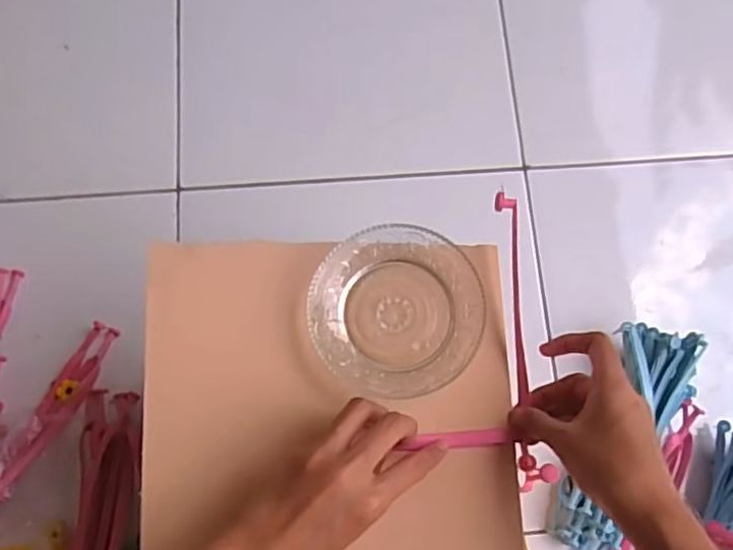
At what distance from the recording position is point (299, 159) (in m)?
0.75

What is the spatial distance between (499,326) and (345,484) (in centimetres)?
15.7

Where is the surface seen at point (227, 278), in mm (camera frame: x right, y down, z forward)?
(-94, 3, 430)

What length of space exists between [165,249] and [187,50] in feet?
1.41

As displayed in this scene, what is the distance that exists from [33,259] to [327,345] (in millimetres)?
445

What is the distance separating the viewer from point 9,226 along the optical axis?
2.305ft

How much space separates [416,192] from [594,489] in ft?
1.47

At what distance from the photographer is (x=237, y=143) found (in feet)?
2.45

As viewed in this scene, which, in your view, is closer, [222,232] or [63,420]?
[63,420]

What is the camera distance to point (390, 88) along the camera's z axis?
2.540 ft

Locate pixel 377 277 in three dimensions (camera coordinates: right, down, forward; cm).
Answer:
(0.8, 0.2, 43.0)

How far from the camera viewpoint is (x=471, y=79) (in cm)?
76.3

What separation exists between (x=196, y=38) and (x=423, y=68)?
0.897ft

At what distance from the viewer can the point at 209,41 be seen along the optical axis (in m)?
0.78

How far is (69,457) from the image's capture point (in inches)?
24.98

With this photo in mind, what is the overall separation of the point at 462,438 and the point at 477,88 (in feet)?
1.60

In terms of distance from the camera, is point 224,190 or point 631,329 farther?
point 224,190

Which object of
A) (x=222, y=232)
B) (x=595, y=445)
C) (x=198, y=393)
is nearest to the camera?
(x=595, y=445)

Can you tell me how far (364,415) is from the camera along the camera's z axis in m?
0.36

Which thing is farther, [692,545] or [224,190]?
[224,190]

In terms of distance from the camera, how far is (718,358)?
658 millimetres

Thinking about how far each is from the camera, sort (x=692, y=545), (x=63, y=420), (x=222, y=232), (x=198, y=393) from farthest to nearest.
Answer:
(x=222, y=232) > (x=63, y=420) > (x=198, y=393) > (x=692, y=545)

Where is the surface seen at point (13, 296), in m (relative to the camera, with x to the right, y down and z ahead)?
(-0.370, 0.024, 0.681)
